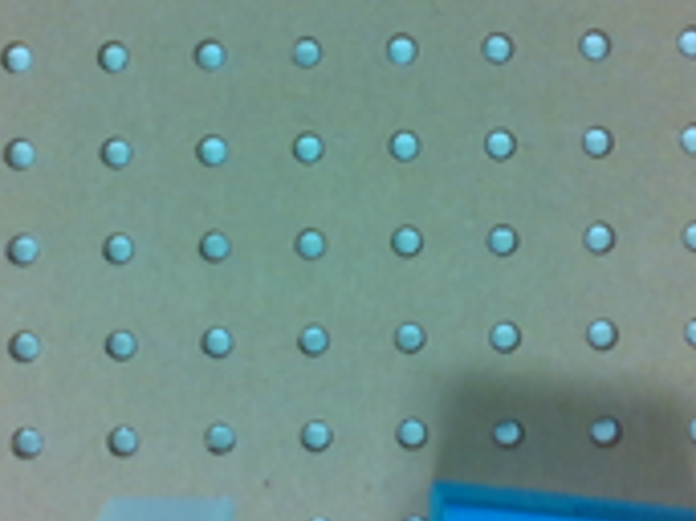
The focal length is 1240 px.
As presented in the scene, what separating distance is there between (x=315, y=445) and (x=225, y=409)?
2.5 cm

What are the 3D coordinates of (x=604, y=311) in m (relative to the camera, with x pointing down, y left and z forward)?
(0.013, -0.066, 0.325)

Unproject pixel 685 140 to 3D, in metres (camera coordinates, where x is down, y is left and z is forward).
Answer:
(-0.031, -0.087, 0.325)

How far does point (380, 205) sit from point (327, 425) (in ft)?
0.191

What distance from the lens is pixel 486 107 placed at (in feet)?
1.051

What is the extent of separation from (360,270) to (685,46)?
0.102 metres

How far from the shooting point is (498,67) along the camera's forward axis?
0.320m

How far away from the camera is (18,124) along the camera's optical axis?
0.316m

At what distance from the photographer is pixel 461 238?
32.2cm

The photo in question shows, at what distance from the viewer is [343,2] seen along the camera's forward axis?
0.317 meters

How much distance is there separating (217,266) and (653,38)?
0.126 meters

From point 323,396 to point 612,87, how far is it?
108mm

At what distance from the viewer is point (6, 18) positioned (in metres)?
0.314

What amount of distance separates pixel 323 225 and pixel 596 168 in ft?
0.234

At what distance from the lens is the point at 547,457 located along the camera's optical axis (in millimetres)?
326

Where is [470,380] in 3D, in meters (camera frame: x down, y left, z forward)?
(0.031, -0.031, 0.324)

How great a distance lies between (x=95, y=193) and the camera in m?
0.317

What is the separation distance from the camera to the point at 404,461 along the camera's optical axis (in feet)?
1.063
